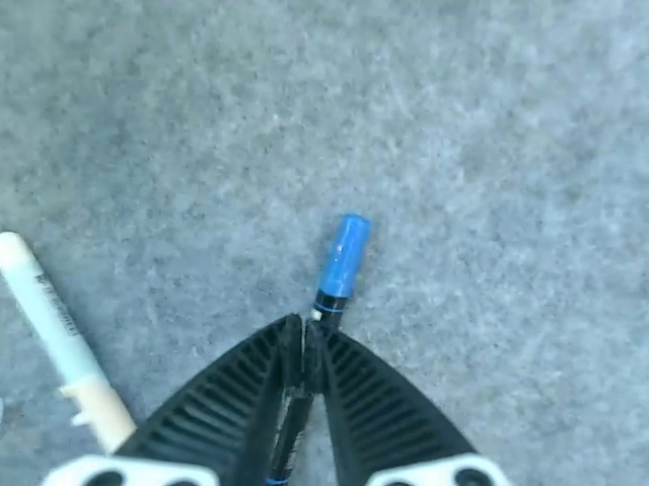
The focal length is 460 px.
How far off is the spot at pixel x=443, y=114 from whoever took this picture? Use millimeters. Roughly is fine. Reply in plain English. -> It's about 139 mm away.
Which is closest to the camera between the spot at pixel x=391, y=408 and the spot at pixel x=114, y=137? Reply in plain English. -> It looks like the spot at pixel x=391, y=408 is nearer.
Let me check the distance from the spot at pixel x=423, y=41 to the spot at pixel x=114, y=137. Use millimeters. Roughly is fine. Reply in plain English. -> Close to 113 mm.
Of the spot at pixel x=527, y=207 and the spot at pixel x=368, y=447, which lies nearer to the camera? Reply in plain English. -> The spot at pixel x=368, y=447 sits closer.
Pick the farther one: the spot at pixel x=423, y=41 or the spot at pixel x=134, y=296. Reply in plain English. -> The spot at pixel x=134, y=296 is the farther one.
